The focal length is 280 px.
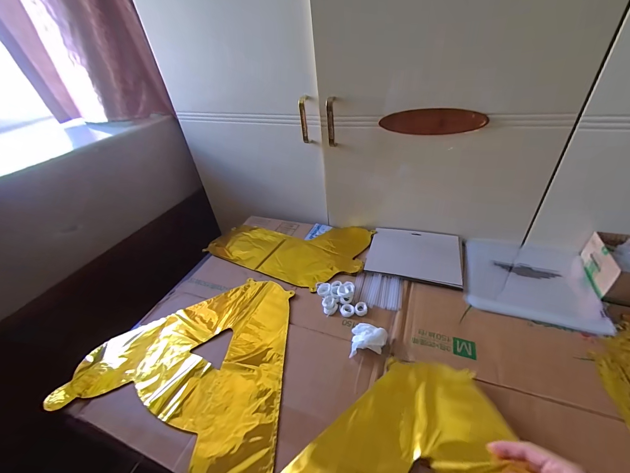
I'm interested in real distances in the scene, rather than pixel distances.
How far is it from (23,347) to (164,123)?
0.791m

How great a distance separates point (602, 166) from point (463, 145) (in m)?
0.238

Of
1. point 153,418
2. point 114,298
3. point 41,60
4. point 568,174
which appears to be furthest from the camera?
point 41,60

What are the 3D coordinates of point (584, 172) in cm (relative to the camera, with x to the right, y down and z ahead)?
(51.3, -12.2, 53.2)

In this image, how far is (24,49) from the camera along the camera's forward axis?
1.042m

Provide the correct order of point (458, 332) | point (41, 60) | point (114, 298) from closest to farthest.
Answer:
point (458, 332)
point (114, 298)
point (41, 60)

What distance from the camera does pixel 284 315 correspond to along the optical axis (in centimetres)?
53.5

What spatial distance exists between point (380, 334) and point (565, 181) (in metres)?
0.479

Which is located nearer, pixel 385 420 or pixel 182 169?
pixel 385 420

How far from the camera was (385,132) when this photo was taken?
65.0cm

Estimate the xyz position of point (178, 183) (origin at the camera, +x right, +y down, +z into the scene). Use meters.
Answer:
(-0.587, -0.227, 1.205)

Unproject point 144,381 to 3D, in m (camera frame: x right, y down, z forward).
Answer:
(-0.284, 0.242, 0.467)

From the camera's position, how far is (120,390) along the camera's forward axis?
468mm

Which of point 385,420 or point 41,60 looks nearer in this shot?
point 385,420

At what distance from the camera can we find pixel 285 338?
1.636 ft

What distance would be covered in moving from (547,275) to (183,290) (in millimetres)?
768

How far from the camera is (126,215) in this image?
0.967 m

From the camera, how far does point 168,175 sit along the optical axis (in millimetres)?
1125

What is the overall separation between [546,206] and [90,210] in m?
1.113

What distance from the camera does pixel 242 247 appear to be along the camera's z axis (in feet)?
2.409

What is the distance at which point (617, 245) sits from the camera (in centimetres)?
53.9

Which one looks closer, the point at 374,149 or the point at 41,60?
the point at 374,149

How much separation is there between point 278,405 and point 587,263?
65.1cm
